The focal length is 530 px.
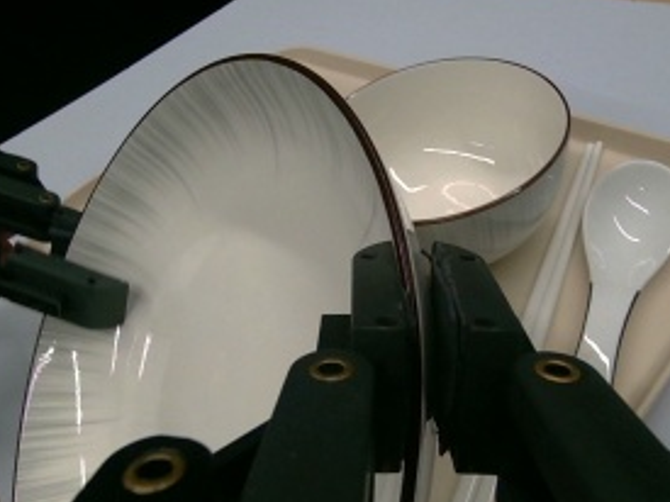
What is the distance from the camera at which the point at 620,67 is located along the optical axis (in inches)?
12.63

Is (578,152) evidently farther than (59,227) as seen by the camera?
Yes

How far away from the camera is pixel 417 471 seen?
7.7cm

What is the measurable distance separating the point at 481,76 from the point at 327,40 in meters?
0.234

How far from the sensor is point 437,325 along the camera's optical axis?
3.52 inches

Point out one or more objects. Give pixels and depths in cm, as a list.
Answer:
- white spoon [622, 247]: 22.6 cm

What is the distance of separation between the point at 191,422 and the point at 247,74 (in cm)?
12.2

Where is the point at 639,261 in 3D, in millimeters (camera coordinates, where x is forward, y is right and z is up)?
(221, 132, -5)

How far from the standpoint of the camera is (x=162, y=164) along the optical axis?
0.686ft

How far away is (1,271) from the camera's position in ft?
0.669

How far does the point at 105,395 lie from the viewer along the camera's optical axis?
0.210 meters

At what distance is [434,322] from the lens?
3.56 inches

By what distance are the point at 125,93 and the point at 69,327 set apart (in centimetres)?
34.4

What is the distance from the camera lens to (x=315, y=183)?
0.562 feet

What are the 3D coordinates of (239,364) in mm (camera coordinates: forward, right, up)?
(187, -33, -40)

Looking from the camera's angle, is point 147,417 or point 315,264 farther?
point 147,417

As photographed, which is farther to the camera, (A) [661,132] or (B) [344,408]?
(A) [661,132]

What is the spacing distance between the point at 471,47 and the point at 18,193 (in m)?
0.306
